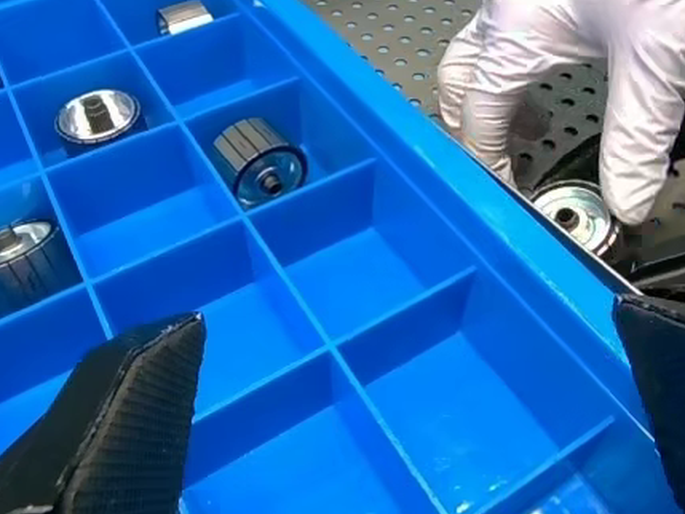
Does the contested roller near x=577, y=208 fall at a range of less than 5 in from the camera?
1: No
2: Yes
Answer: 1
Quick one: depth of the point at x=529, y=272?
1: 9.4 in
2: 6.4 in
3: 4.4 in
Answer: 2
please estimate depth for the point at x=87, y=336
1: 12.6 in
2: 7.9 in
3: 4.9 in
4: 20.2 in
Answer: 2
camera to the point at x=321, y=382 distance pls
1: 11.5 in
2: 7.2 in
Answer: 2
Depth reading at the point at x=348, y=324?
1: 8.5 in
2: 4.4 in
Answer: 1
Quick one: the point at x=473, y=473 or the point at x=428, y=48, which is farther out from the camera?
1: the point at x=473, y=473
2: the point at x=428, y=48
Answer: 2
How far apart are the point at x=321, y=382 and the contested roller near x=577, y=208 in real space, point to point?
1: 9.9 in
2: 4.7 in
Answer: 2
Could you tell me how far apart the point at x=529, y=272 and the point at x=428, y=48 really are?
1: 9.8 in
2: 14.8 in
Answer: 1
